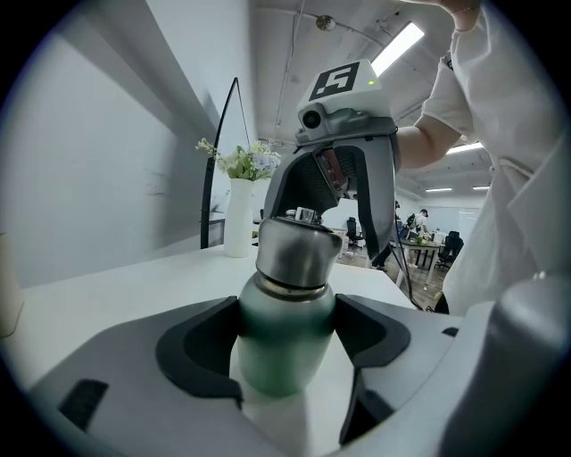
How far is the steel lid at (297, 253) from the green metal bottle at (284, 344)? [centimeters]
6.3 cm
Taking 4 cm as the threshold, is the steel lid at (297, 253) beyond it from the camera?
Yep
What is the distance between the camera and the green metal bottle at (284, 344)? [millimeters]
74 mm
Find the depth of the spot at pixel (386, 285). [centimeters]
30.4 cm
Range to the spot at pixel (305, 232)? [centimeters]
7.5 cm
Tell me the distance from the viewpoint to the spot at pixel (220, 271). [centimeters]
28.7 cm
